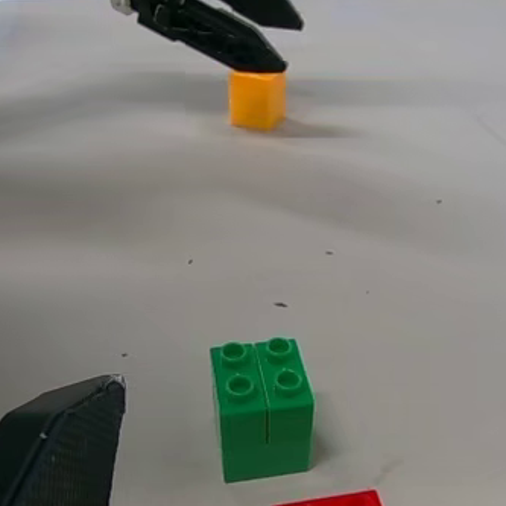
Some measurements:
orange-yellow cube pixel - (256, 96)
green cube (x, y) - (262, 407)
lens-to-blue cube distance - no blue cube in this image
